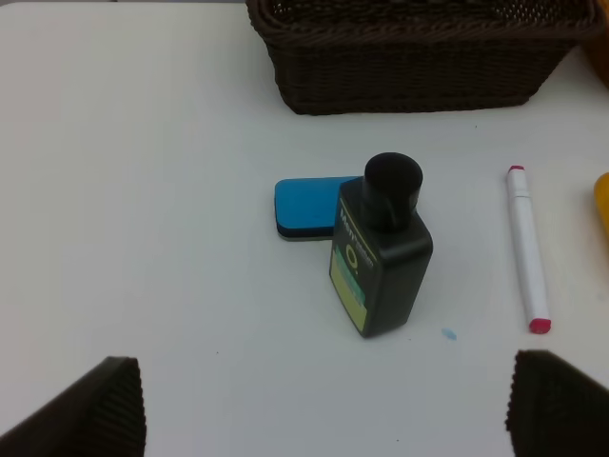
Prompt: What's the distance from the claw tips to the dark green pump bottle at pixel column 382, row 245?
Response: Roughly 20.5 cm.

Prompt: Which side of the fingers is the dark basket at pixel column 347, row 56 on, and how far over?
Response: 2.9 cm to the right.

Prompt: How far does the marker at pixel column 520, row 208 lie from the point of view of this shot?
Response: It's 46.1 cm away.

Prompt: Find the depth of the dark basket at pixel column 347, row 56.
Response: 45.6 cm or so.

